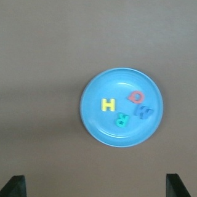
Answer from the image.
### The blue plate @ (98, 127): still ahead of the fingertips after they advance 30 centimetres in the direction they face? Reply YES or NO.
YES

